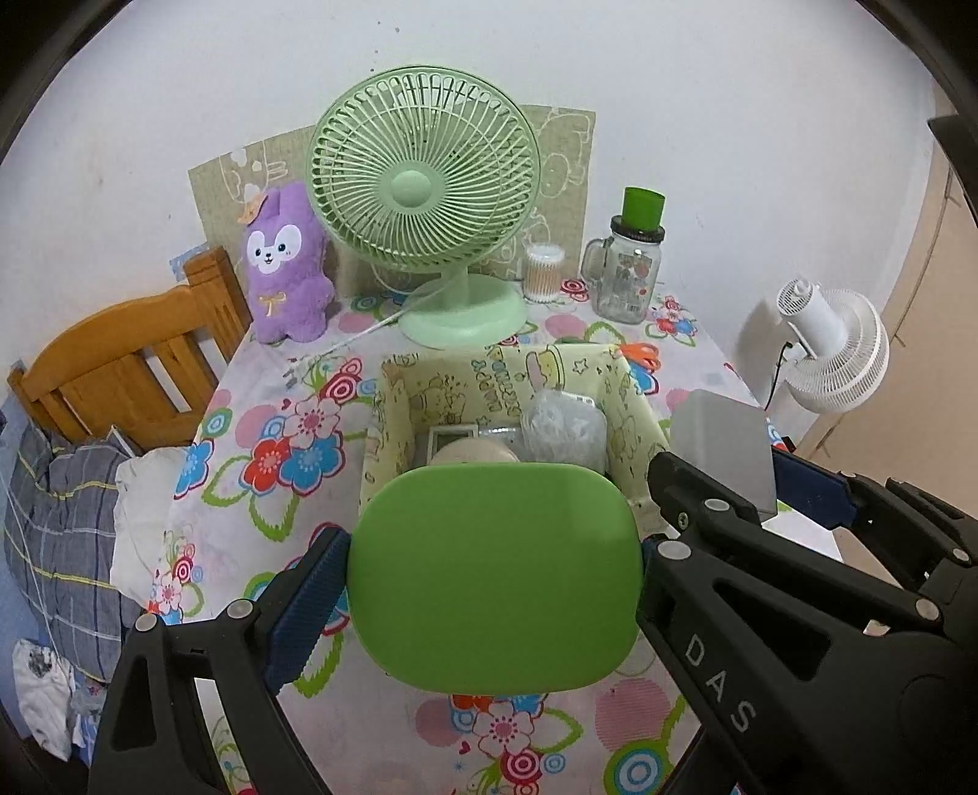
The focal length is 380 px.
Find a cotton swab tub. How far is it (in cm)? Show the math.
Pixel: (543, 272)
Endpoints: (522, 270), (562, 275)
Span in pixels = √((562 - 522)² + (275 - 270)²) = 40 px
Real span ≈ 5.6 cm
Distance = focal length × real span / span in pixels = 380 × 5.6 / 40 = 53.2 cm
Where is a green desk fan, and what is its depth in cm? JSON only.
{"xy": [422, 202], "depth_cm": 27.4}
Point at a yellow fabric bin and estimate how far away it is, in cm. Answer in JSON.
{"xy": [391, 421], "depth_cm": 27.0}
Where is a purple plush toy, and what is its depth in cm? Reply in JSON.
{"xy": [283, 262], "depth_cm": 39.7}
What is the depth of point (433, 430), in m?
0.333
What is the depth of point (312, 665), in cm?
21.8
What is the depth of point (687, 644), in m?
0.053
